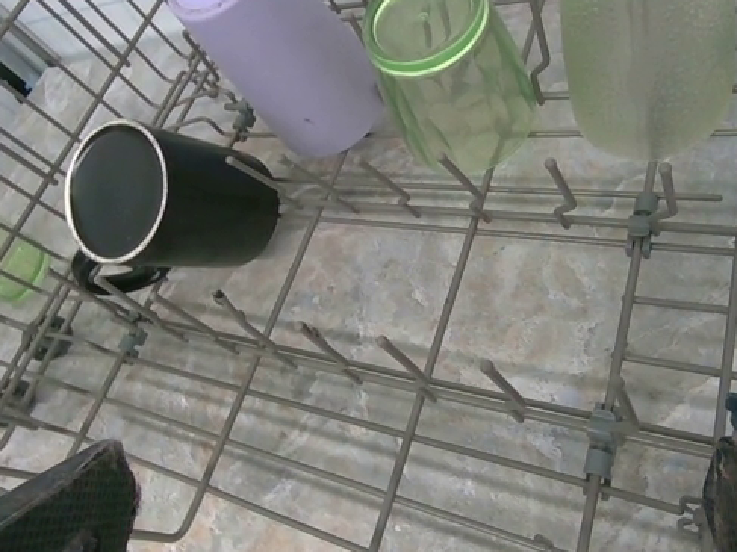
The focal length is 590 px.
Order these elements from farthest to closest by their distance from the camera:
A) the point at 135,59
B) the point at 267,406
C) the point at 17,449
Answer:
the point at 135,59, the point at 17,449, the point at 267,406

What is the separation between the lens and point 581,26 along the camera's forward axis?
232 mm

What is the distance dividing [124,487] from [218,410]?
0.303 m

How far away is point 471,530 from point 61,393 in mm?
330

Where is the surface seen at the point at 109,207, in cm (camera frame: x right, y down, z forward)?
(-14.2, -3.8, 33.2)

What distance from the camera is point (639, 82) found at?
241mm

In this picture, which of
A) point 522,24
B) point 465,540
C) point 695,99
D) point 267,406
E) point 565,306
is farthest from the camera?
point 522,24

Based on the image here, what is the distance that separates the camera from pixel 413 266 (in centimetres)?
37.6

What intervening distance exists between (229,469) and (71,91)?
0.549 m

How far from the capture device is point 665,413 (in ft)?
0.894

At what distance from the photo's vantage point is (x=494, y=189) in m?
0.355

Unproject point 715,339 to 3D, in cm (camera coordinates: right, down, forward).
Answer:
(16.9, 3.1, 27.8)

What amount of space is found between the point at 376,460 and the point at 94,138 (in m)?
0.238

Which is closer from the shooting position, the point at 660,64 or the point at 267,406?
the point at 660,64

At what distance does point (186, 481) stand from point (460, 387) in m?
0.169

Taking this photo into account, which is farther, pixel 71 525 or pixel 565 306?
pixel 565 306

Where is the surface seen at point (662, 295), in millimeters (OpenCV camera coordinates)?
(152, 10, 298)

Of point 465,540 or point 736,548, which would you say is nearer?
point 736,548

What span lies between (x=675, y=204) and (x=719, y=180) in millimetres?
28

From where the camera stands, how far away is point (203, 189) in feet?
1.092

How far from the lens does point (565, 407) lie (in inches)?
10.77

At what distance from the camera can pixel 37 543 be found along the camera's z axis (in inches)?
3.00

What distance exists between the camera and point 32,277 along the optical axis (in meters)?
0.521
